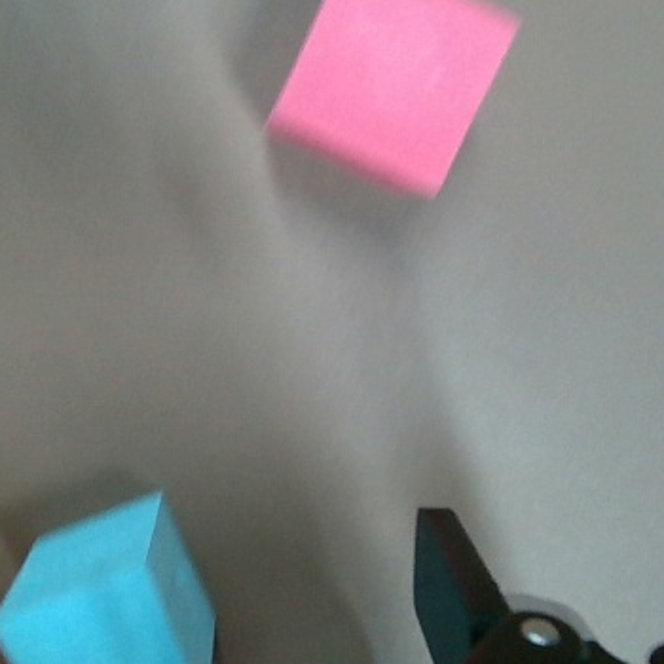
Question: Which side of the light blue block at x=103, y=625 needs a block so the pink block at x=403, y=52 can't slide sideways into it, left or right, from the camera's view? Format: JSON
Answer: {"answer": "right"}

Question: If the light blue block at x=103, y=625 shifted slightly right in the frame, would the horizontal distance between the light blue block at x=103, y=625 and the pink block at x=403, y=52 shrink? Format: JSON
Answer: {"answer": "yes"}

